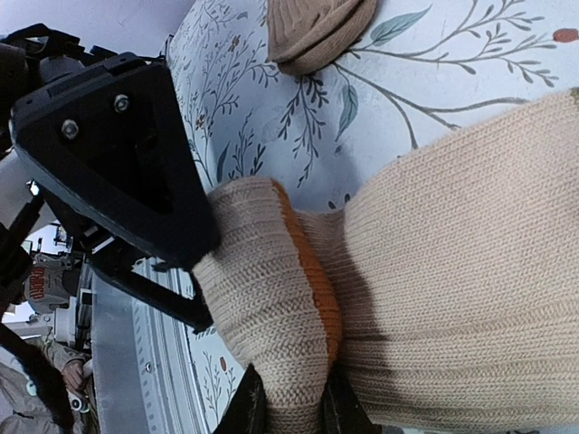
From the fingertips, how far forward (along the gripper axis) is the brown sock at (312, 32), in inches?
3.5 in.

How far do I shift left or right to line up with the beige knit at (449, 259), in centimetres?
3.9 cm right.

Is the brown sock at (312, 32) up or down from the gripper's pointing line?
Up.

